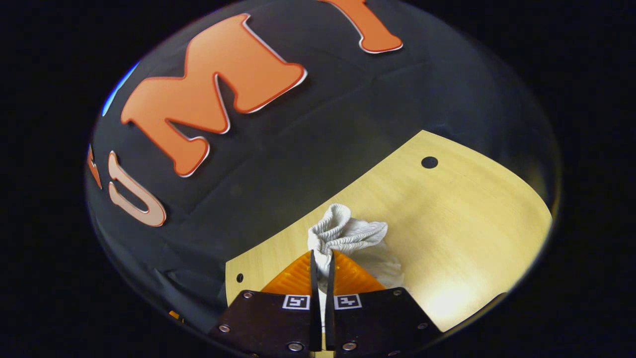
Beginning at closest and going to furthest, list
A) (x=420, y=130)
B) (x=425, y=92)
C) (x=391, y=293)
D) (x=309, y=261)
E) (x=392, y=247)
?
1. (x=391, y=293)
2. (x=309, y=261)
3. (x=392, y=247)
4. (x=425, y=92)
5. (x=420, y=130)

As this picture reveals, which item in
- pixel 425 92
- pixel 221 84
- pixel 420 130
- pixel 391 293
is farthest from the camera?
pixel 420 130

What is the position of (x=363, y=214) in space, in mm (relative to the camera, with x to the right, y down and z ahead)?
(122, 96, 412)

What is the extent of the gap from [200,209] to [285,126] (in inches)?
14.01

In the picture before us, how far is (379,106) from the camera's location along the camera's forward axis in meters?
0.353

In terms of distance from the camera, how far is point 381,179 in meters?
0.467

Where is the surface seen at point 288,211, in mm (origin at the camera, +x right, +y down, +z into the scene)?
(-97, 101, 491)

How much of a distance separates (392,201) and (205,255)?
2.382ft

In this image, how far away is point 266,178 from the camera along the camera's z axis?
38.2 cm

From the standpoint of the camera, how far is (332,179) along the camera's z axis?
1.552 feet

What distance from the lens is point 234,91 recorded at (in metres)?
0.217

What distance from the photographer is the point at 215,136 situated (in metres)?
0.261

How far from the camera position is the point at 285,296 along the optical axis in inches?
2.52

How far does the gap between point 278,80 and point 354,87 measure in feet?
0.559

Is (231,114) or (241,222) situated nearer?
(231,114)

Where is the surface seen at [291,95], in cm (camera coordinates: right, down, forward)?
(-5.4, -19.6, 26.7)

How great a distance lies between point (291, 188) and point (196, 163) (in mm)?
263

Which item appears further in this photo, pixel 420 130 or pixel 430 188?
pixel 420 130

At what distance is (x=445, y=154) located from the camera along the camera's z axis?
37.9cm

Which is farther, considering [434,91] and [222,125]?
[434,91]

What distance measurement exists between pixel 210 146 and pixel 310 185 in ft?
0.952

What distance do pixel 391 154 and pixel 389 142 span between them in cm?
6.6

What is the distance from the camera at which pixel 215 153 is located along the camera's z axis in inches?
11.25
